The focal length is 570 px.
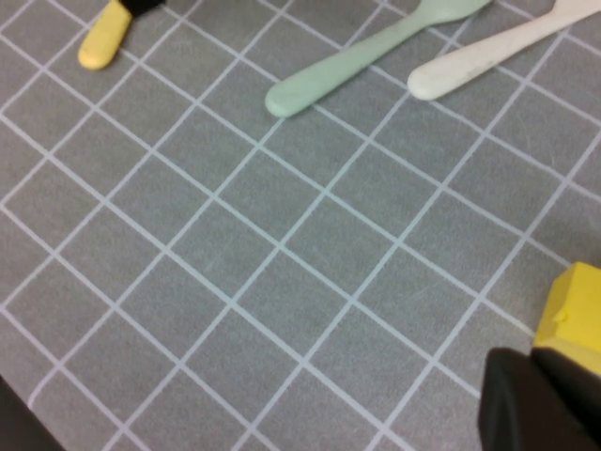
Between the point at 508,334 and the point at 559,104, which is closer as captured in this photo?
the point at 508,334

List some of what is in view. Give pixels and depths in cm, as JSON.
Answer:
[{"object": "yellow cube", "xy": [573, 305], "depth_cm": 24.2}]

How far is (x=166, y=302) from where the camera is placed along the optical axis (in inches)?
11.81

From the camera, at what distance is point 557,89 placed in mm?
317

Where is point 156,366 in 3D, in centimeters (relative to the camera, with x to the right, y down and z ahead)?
(-7.2, 6.5, 28.9)

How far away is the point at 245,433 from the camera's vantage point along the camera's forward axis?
0.899 feet

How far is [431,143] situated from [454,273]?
0.246ft

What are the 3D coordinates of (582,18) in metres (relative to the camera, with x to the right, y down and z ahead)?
(0.164, -0.128, 0.332)

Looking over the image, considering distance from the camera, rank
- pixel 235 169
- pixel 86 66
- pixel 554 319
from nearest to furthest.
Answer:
pixel 554 319
pixel 235 169
pixel 86 66

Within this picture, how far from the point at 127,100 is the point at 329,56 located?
124mm

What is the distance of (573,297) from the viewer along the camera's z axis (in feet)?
0.797

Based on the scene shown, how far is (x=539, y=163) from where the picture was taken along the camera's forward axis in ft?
0.994

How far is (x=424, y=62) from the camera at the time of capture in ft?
1.087

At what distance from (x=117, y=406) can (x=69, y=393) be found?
2.7cm

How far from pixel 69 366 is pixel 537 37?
1.023 ft

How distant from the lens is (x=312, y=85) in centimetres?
32.4

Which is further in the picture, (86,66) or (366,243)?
(86,66)

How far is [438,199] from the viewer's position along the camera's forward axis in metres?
0.302
